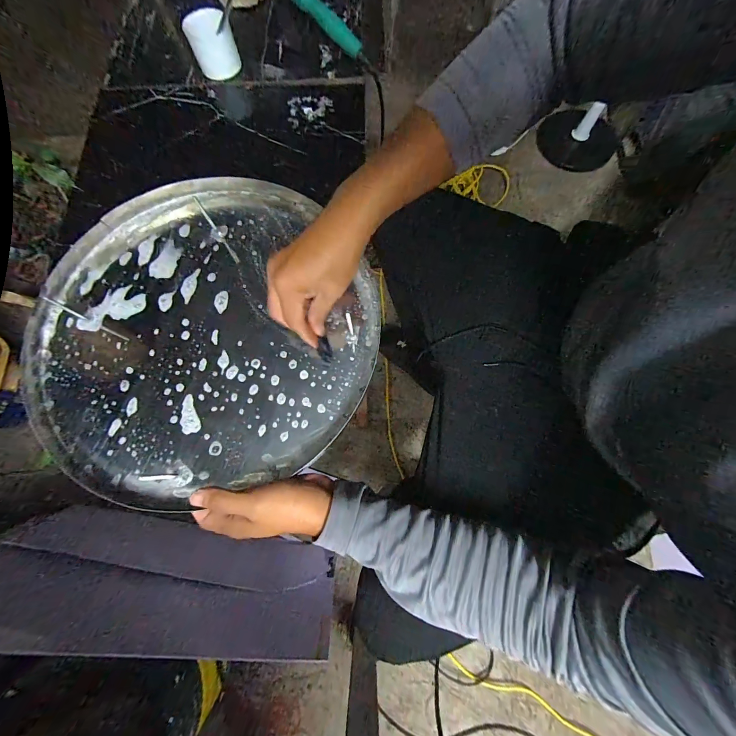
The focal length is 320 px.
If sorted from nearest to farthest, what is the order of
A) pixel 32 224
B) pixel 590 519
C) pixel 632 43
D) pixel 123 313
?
pixel 632 43 → pixel 590 519 → pixel 123 313 → pixel 32 224

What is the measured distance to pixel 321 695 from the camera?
77.7cm

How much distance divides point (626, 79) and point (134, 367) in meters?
0.532

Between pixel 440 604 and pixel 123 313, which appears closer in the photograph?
pixel 440 604

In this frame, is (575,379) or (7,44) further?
(7,44)

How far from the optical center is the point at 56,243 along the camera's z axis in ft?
3.006

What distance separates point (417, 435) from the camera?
94.0 cm

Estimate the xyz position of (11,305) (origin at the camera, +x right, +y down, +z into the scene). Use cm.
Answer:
(-80.7, -14.2, 73.0)

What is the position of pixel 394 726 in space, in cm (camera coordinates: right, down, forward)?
(6.3, 85.1, 76.5)

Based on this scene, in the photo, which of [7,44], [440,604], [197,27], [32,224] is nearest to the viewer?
[440,604]

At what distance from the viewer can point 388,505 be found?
12.94 inches

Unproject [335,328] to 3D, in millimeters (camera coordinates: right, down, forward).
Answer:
(-40, -49, 393)

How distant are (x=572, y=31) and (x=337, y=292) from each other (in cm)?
26.3

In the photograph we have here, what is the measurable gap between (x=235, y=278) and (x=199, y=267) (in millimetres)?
50

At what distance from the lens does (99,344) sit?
1.275 ft

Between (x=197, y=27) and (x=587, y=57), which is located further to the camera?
(x=197, y=27)

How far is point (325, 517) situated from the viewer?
1.004ft

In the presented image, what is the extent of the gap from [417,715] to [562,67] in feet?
3.965

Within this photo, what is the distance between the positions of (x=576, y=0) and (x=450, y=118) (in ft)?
0.330

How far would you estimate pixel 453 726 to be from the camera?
2.527ft

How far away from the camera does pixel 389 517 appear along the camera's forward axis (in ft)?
1.043

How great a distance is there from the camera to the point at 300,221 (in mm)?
433

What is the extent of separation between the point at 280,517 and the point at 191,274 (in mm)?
316
